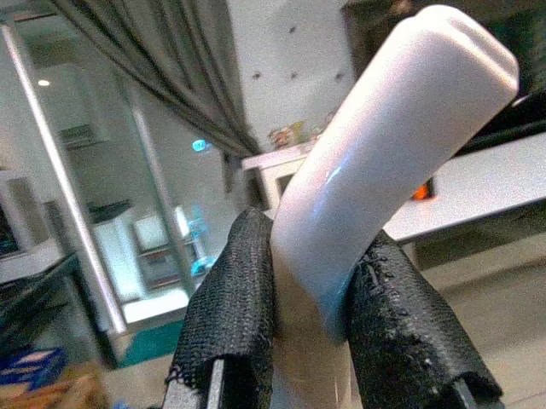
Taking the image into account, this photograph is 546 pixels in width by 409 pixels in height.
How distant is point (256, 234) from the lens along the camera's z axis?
0.08 metres

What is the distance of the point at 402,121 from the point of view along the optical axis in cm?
6.2

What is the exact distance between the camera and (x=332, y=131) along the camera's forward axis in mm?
70

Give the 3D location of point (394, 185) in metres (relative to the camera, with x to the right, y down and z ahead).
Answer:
(0.023, -0.003, 0.066)

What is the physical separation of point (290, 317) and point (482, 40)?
0.07 m

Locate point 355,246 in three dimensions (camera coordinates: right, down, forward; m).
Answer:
(0.016, 0.009, 0.069)

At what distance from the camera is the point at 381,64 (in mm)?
65

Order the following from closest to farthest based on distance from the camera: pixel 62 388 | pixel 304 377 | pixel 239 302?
pixel 239 302
pixel 304 377
pixel 62 388

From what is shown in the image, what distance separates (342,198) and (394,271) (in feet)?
0.06

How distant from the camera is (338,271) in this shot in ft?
0.23

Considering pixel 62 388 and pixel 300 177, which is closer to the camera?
pixel 300 177

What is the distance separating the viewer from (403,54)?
2.46 inches

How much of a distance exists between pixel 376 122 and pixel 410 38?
0.02 m

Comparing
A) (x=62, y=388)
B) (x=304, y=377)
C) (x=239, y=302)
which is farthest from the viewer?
(x=62, y=388)

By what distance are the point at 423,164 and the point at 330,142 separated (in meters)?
0.02

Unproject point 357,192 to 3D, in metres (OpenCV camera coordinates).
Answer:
(0.016, -0.001, 0.066)

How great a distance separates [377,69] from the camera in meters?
0.07

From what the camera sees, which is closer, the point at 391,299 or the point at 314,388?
the point at 391,299

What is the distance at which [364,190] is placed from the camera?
0.215 feet

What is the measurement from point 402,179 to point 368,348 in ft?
0.10

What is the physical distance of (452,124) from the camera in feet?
0.20

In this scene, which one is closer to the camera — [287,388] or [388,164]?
[388,164]
